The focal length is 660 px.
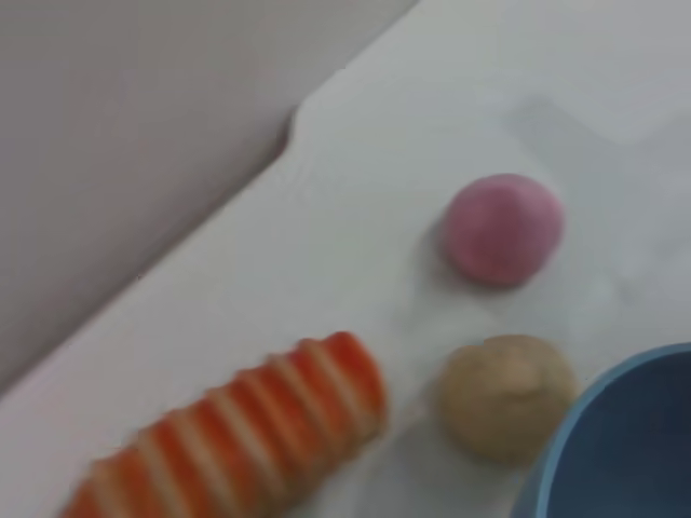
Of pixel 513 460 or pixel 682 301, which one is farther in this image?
pixel 682 301

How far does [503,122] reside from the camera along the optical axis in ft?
1.470

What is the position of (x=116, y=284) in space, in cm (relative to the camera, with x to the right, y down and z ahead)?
(-13.5, 1.4, 40.1)

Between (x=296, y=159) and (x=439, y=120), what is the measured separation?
0.341 ft

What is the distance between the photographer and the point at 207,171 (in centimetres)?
42.5

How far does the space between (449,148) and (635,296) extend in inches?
5.80

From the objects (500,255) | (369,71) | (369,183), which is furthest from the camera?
(369,71)

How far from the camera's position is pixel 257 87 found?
0.427 metres

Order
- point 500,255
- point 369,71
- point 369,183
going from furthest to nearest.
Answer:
point 369,71 → point 369,183 → point 500,255

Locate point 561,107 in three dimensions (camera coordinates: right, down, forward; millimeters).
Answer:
(155, -107, 458)

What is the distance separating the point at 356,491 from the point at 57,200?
202 millimetres

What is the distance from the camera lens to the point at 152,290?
0.358 meters

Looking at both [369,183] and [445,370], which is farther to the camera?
[369,183]

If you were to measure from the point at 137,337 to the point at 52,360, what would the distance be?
42 millimetres

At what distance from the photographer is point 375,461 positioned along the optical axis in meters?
0.299

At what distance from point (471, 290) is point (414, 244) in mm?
44

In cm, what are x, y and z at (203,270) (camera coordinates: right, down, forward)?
(-7.5, 0.5, 36.7)

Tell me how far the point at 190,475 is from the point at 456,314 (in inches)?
6.39

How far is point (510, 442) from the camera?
28.4 cm

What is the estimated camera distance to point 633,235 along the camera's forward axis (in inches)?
15.19

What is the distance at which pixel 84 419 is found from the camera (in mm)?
311

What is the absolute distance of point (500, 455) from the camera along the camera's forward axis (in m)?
0.289
